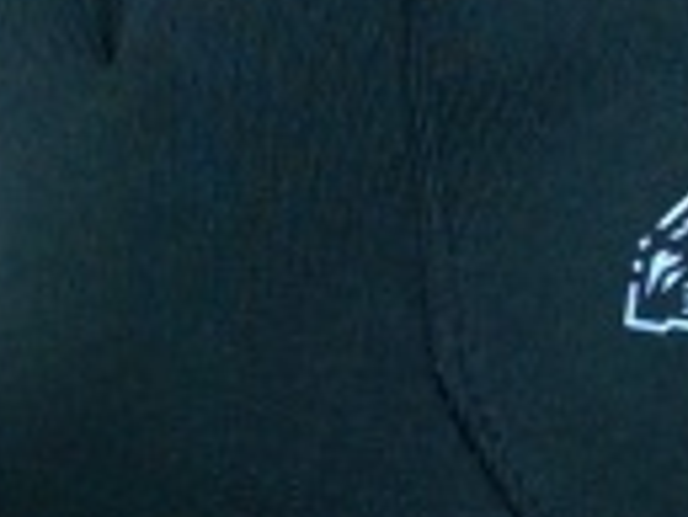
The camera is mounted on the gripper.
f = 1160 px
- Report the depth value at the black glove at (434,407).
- 94 millimeters
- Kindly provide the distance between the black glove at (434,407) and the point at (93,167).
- 35 millimeters
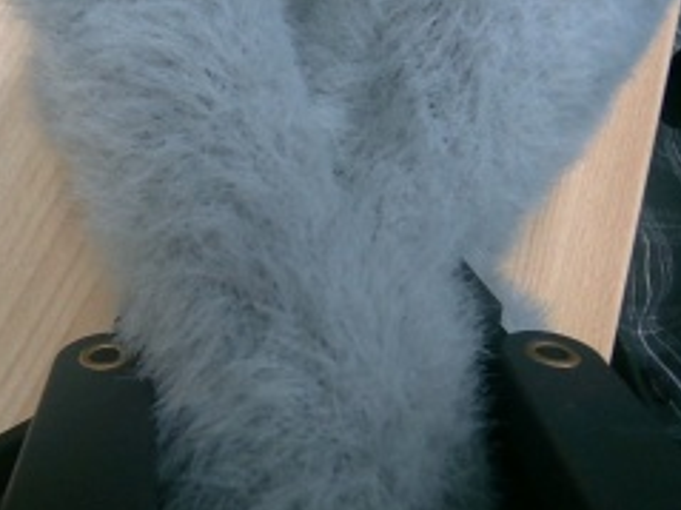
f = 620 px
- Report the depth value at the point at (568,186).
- 180 millimeters
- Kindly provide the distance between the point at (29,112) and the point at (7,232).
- 26 millimeters
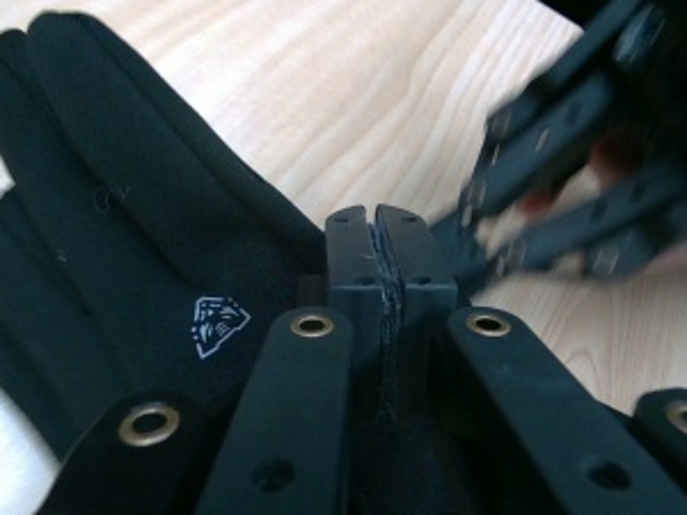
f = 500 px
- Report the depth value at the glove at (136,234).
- 164 millimeters
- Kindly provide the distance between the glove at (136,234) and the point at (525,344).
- 134 millimeters
